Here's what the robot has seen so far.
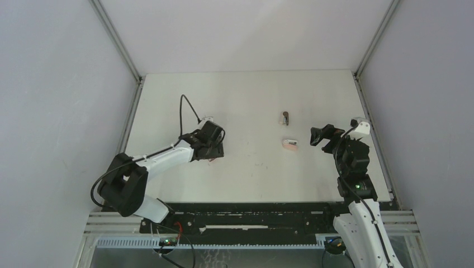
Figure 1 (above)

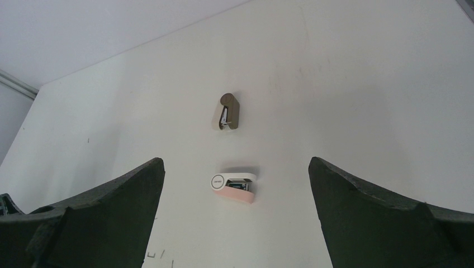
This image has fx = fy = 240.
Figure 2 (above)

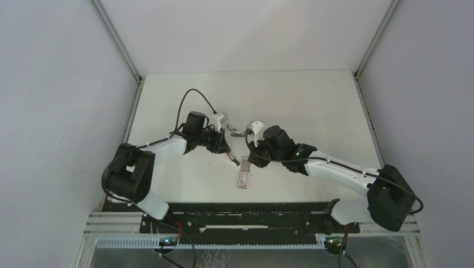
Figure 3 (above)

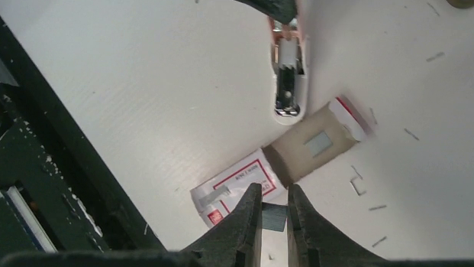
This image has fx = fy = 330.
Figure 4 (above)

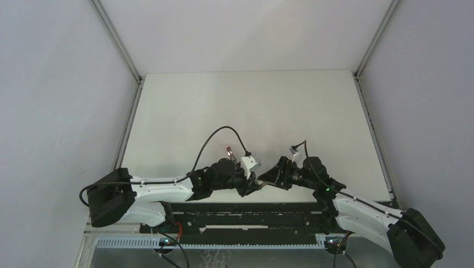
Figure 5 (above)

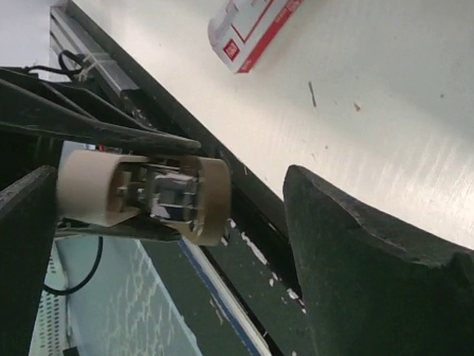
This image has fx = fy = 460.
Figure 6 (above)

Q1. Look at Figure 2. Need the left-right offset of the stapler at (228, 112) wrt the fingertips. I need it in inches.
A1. 0.6 left

